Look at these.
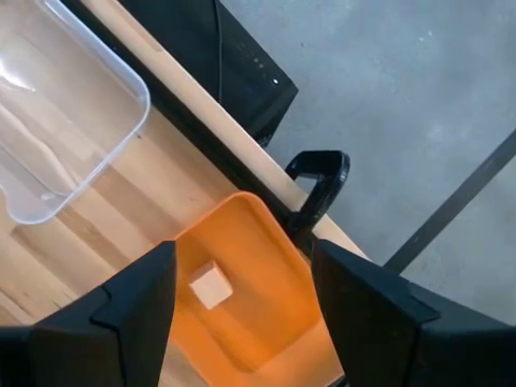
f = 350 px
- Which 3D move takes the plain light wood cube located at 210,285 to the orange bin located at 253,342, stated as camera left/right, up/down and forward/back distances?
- Right 4.5 centimeters, down 6.8 centimeters, forward 3.0 centimeters.
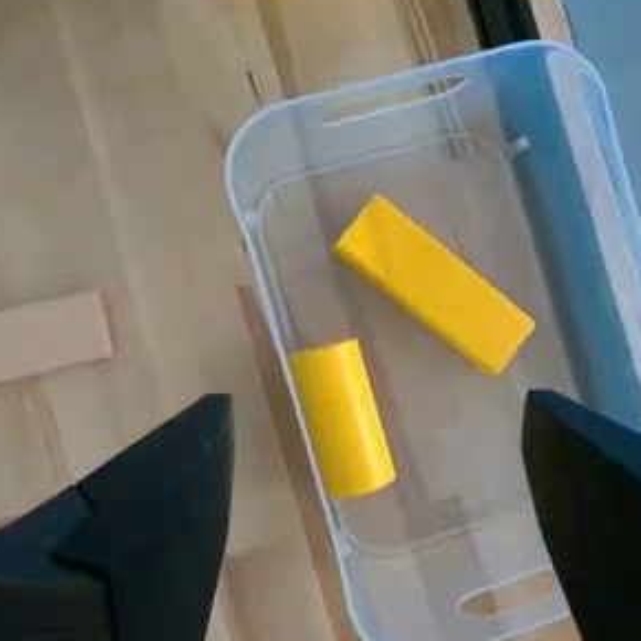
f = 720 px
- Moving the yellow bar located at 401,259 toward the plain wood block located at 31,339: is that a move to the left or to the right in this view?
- Left.
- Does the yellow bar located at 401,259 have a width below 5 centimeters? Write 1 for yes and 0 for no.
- 1
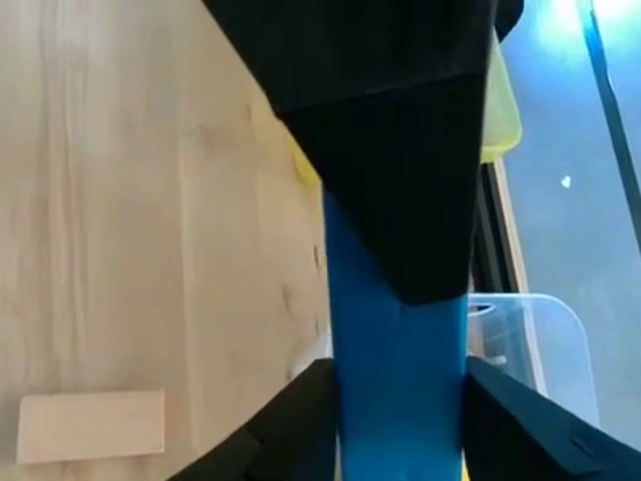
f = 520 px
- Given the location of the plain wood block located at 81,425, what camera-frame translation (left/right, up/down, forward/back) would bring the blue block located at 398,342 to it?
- Left 12.9 centimeters, down 5.2 centimeters, forward 14.3 centimeters.
